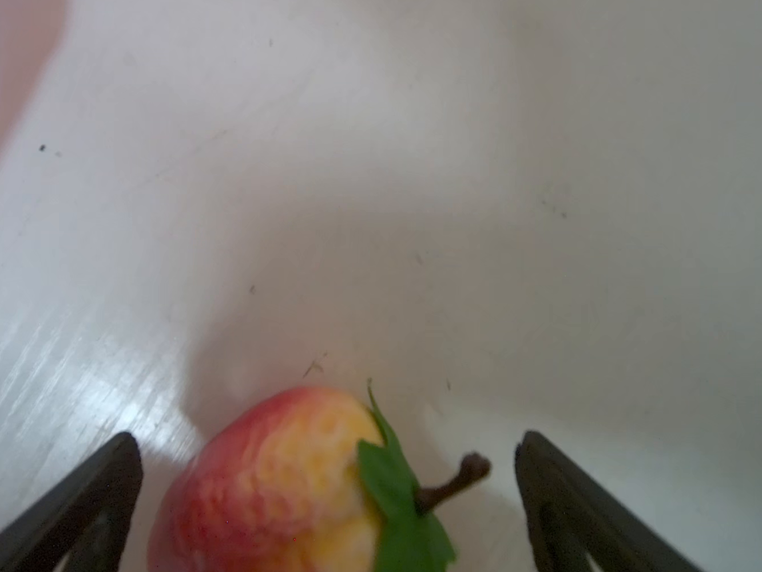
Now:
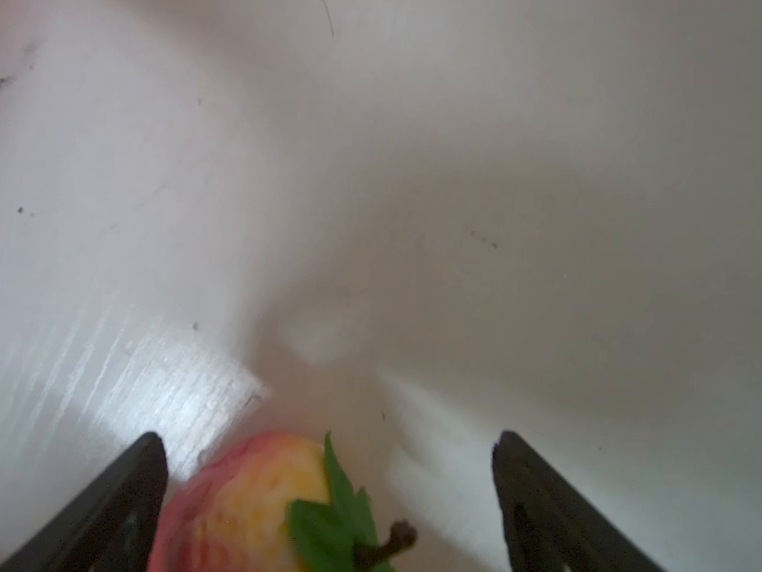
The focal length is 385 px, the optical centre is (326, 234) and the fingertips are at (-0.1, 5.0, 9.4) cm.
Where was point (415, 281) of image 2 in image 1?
[485, 247]
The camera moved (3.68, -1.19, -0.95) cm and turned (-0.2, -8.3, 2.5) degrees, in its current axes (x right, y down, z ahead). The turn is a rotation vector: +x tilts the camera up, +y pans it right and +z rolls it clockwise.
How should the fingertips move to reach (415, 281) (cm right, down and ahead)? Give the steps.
Same point in image 1: (485, 247)
Lens distortion: small
With the camera's turn undone = (485, 247) rotated by (0.2, 8.3, -2.5) degrees = (555, 238)
Parallax in x = 555 - 415 = 140 px
Pixels from centre = 555 - 326 = 229 px
Depth = (focal length * move right - pixels from centre * move ahead) / parallax = (385 * 3.68 - 229 * (-0.95)) / 140 = (1416.8 - (-217.55)) / 140 = 1634.35 / 140 = 11.7 cm
Right of the camera = (x - centre x) * depth / focal length = (415 - 326) * 11.7 / 385 = 2.7 cm
Down from the camera = (y - centre y) * depth / focal length = (281 - 234) * 11.7 / 385 = 1.4 cm
Offset = (right, down, depth) - fingertips = (2.7, 1.4, 11.7) - (-0.1, 5.0, 9.4) = (2.8, -3.6, 2.3) cm
Would the fingertips close on that exact spot? no
